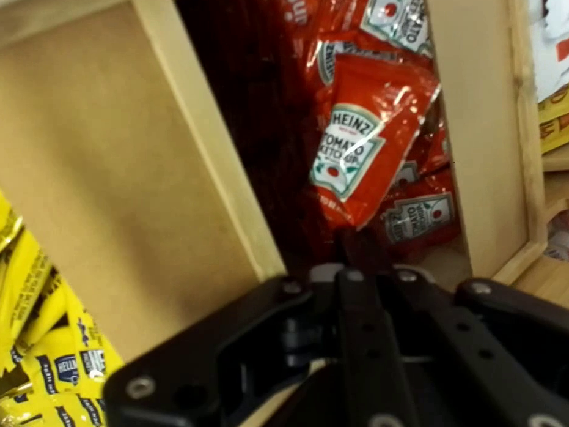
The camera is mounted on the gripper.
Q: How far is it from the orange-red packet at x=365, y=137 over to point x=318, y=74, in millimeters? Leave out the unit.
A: 30
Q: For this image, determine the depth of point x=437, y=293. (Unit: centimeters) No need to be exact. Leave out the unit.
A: 12
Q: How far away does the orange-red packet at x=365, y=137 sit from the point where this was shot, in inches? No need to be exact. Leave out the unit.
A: 6
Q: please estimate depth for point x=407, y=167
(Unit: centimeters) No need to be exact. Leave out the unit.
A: 17
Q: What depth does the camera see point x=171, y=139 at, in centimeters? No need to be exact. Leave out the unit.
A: 10
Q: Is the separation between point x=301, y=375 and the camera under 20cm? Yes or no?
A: yes
